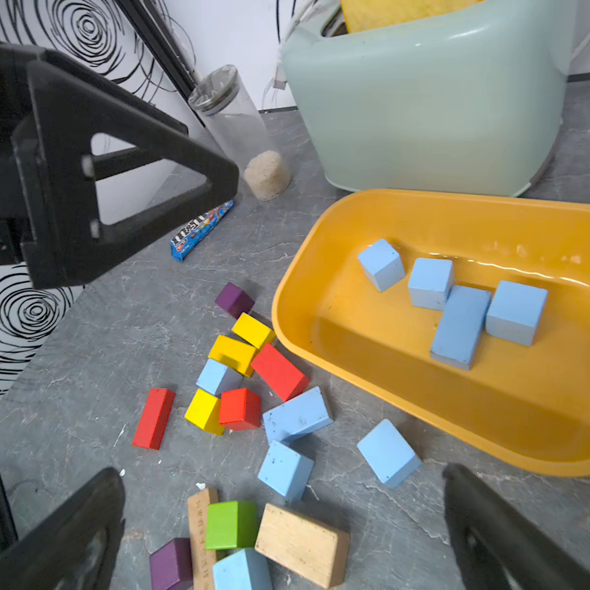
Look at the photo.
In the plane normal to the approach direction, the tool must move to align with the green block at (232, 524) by 0.040 meters left and 0.177 meters down.
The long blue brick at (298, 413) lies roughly 0.204 meters from the fingertips.
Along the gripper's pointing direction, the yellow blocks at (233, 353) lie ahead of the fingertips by 0.235 meters.
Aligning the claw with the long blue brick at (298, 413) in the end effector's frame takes 0.013 meters right and 0.132 meters down.
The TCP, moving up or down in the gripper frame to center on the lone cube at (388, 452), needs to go 0.108 meters down.
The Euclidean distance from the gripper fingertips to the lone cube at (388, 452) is 0.163 meters.
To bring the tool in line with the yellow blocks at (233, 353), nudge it left.
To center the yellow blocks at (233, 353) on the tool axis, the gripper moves 0.056 meters left and 0.129 meters down.
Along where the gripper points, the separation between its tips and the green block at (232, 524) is 0.092 meters.
